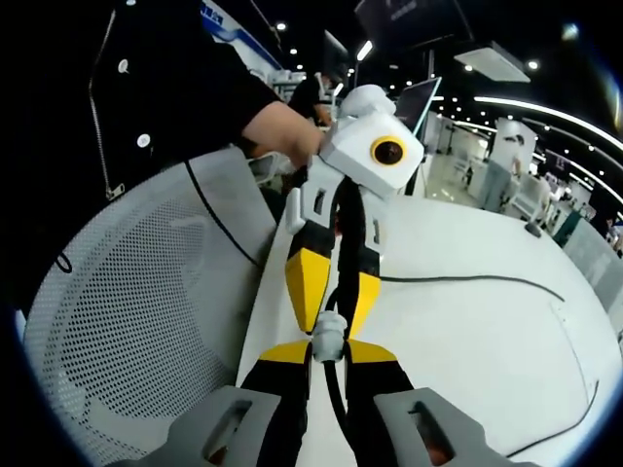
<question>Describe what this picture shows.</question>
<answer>Two grippers with yellow and black fingers meet at a small pale piece with a dark cable above a white table, while a person in dark clothing holds one of them in a brightly lit, busy indoor space.</answer>
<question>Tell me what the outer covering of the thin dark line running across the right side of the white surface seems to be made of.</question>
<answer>It seems to be made of flexible black plastic or rubber.</answer>
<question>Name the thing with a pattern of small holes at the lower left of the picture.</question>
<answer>It is a pale, curved mesh surface that looks like the back of a chair.</answer>
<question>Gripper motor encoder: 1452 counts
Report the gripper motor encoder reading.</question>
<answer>1452 counts</answer>
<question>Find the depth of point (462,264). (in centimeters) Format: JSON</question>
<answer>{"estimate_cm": 32.2}</answer>
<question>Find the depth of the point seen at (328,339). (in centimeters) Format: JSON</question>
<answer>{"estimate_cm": 10.7}</answer>
